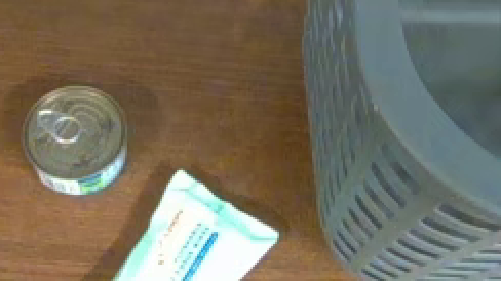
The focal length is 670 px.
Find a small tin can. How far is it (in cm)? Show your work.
Position in the image: (74, 132)
Opposite edges: (74, 87), (74, 193)
Size in the image = 193 - 87 = 106 px
Actual size ≈ 7.9 cm
Depth = focal length * actual size / size in the image = 670 * 7.9 / 106 = 49.9 cm
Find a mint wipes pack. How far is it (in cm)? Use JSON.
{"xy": [202, 247], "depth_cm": 44.9}
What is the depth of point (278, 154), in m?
0.513
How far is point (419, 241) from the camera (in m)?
0.297
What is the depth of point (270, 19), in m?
0.573
